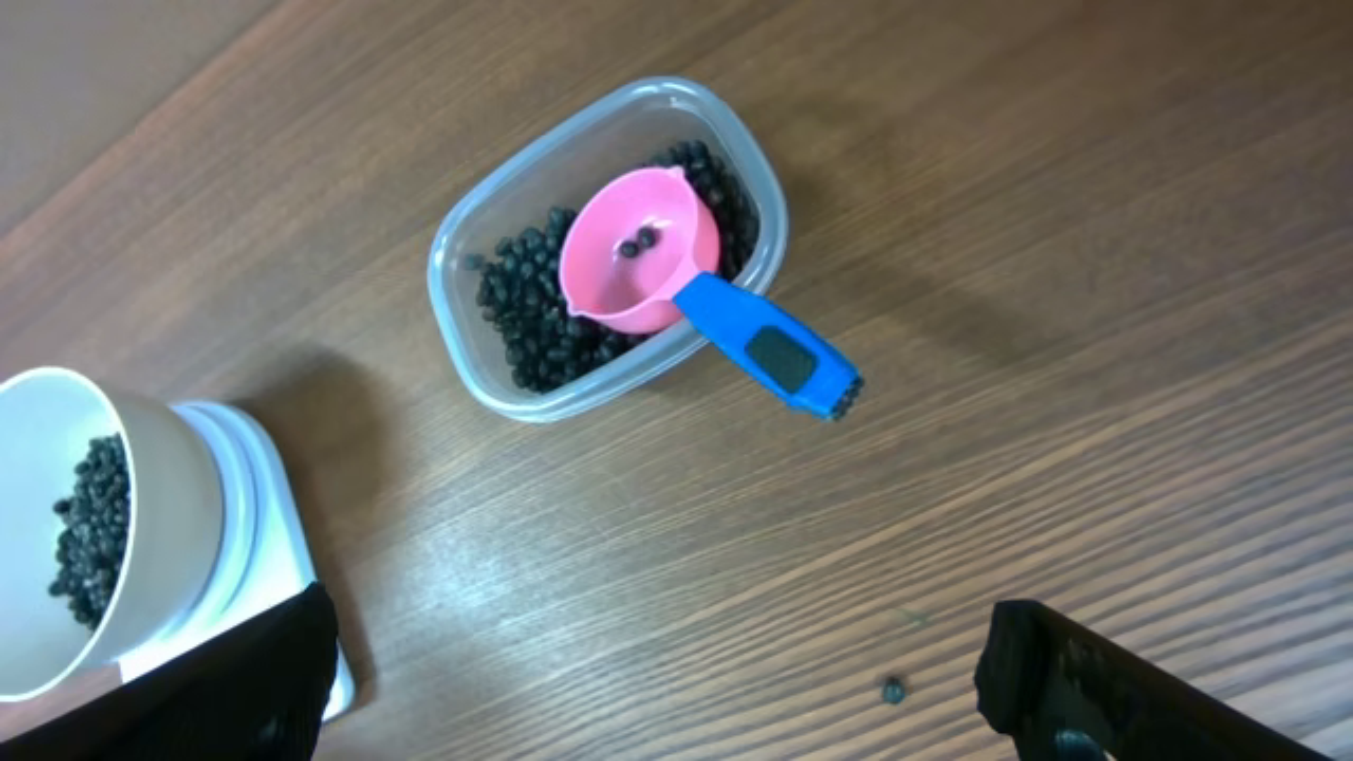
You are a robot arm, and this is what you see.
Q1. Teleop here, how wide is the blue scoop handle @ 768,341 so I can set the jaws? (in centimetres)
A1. I'd estimate 2.5 centimetres.

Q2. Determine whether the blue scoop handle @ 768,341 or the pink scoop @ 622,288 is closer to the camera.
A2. The blue scoop handle sits closer.

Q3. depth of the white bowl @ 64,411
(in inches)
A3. Roughly 15.6 inches.

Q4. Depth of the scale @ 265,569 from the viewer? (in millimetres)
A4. Somewhere near 392 millimetres.

